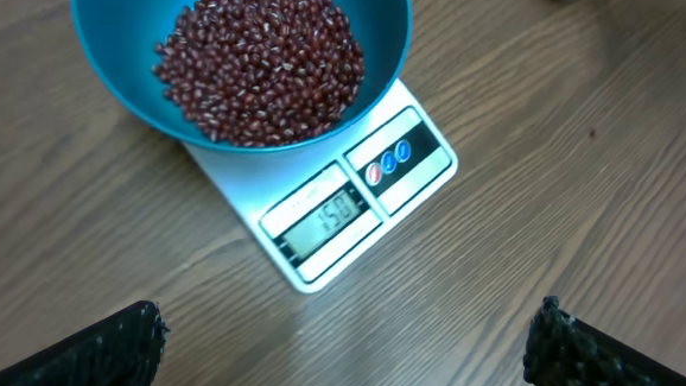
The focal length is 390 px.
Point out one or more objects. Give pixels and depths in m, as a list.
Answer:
- white scale (363, 204): 0.270 m
- beans (262, 59): 0.237 m
- blue bowl (383, 16): 0.233 m

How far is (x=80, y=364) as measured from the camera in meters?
0.069

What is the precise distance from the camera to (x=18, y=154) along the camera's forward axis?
258mm

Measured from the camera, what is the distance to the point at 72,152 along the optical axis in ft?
0.864

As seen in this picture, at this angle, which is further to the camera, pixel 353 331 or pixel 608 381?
pixel 353 331

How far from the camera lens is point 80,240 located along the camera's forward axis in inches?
9.93

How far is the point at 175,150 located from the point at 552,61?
0.333 meters

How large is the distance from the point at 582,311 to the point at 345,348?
0.629ft

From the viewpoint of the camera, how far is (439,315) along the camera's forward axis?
0.280 m

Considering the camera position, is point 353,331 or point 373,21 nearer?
point 373,21

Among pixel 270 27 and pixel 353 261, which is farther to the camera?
pixel 353 261

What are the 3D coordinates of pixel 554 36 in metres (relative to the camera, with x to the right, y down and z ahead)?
(0.200, -0.148, 0.354)

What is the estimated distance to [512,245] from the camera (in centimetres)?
30.1

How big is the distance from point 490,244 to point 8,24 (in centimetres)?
38.8

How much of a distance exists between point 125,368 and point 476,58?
337 millimetres

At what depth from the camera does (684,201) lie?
0.340m

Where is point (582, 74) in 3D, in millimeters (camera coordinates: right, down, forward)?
(223, -111, 350)

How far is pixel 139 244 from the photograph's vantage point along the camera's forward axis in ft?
0.845
